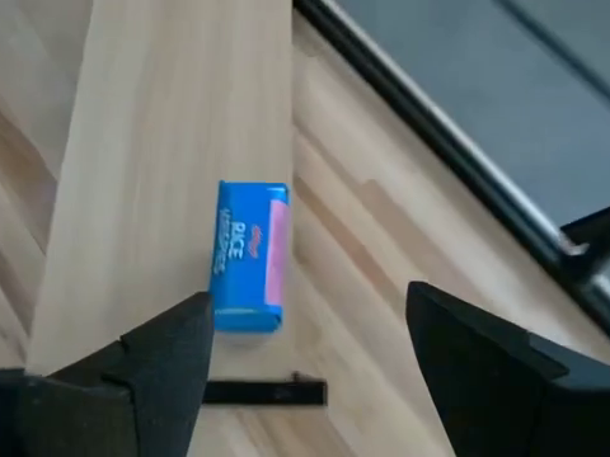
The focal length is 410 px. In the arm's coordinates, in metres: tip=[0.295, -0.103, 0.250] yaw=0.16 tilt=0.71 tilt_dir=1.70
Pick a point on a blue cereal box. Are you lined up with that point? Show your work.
Blue cereal box: at (253, 217)
Going straight down, the gripper lands at: (277, 351)
Offset right in the picture ≈ -0.019 m
Offset up in the picture ≈ 0.055 m
Picture right, in the arm's axes = (cos(yaw), sin(yaw)) = (cos(0.16), sin(0.16)) = (0.987, 0.159)
Picture up, in the arm's axes = (-sin(yaw), cos(yaw)) = (-0.159, 0.987)
Move = offset right × picture right + offset up × picture up = -0.019 × (0.987, 0.159) + 0.055 × (-0.159, 0.987) = (-0.027, 0.051) m
Goal = tip + move = (0.295, -0.103) + (-0.027, 0.051) = (0.268, -0.052) m
Distance to move = √((-0.027)² + 0.051²) = 0.058 m
Lined up (within 0.02 m)? 0.058 ≥ 0.02, so no
